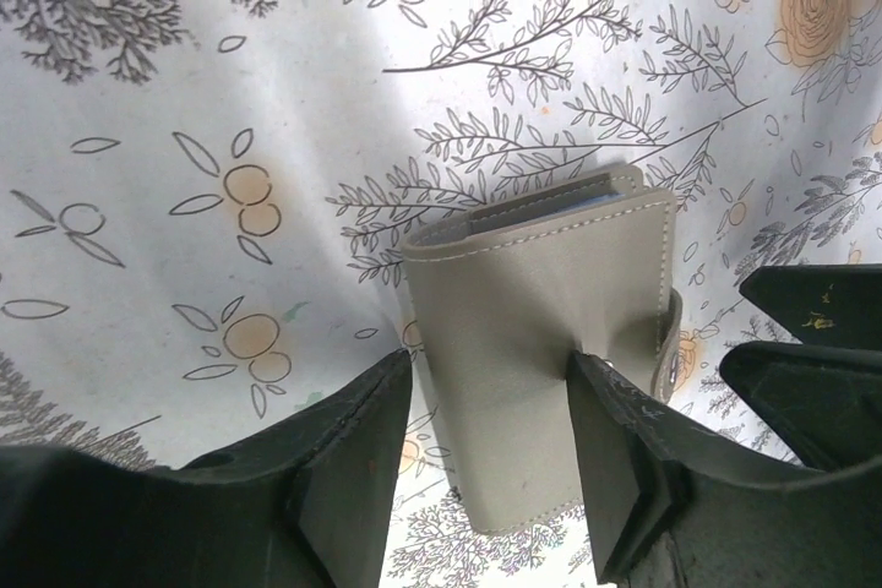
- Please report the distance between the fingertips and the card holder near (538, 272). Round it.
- 0.03m in a straight line.
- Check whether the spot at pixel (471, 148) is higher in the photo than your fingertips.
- Yes.
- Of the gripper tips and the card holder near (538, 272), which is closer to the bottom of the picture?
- The gripper tips are nearer the bottom of the picture than the card holder near (538, 272).
